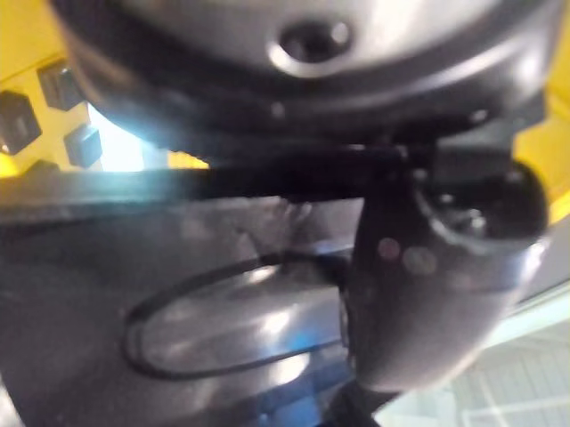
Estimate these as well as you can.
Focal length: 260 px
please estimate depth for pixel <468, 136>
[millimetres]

50

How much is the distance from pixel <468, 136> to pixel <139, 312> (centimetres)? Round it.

9

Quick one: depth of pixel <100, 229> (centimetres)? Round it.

6

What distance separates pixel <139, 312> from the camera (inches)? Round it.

3

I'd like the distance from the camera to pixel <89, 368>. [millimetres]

77

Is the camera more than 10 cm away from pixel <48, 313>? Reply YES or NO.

NO

